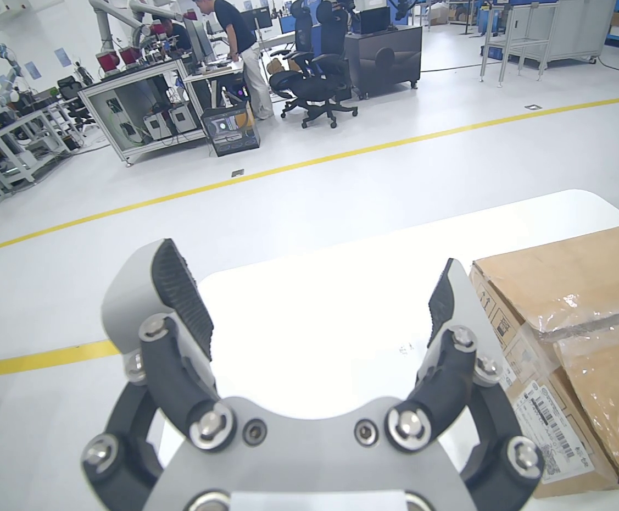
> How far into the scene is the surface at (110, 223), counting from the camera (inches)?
82.9 in
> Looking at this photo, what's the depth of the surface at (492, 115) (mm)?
2393 mm
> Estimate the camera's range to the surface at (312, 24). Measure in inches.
106.6 in
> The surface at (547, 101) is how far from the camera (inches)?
97.2 in
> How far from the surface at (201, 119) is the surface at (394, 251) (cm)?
264.8 cm
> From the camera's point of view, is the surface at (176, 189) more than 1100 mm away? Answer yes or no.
yes
